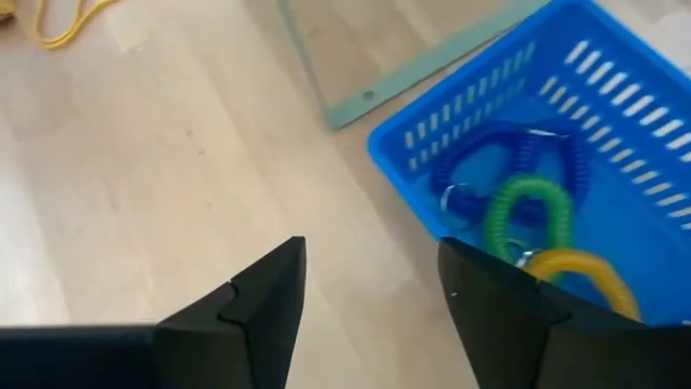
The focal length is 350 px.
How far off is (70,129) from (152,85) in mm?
65

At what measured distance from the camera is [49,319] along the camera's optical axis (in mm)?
210

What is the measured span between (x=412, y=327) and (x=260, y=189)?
115mm

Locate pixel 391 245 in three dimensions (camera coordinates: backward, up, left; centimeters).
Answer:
(-19.0, -2.9, -2.6)

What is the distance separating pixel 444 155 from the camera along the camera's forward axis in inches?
7.49

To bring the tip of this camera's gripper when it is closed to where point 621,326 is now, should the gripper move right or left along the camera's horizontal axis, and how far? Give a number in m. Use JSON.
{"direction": "right", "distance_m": 0.035}

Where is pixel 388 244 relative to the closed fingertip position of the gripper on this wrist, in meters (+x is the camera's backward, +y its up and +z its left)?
(-0.081, -0.010, -0.013)

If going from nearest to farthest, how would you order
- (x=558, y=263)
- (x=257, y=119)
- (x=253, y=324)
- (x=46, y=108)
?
1. (x=253, y=324)
2. (x=558, y=263)
3. (x=257, y=119)
4. (x=46, y=108)

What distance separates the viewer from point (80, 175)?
231mm

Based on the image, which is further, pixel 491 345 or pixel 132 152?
pixel 132 152

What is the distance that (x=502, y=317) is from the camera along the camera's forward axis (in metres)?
0.073

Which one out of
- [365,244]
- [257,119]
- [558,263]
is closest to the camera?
[558,263]

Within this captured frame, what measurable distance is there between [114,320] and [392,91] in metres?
0.212

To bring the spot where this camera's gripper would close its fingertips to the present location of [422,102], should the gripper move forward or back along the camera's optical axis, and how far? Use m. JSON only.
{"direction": "forward", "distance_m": 0.037}

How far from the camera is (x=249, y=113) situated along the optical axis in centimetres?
22.4

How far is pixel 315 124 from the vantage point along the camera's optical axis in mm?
215

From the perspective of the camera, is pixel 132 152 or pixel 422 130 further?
pixel 132 152

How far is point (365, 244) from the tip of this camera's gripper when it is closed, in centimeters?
8.4

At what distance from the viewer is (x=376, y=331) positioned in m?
0.181

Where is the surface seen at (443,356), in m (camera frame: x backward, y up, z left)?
(-0.173, -0.081, -0.049)

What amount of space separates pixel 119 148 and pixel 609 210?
29.1 cm

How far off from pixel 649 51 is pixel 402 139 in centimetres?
10.2

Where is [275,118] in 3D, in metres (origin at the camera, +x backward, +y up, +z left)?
(-0.220, 0.047, 0.043)

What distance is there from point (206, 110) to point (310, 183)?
0.088m

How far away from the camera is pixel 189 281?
0.664ft

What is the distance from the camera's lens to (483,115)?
7.27 inches
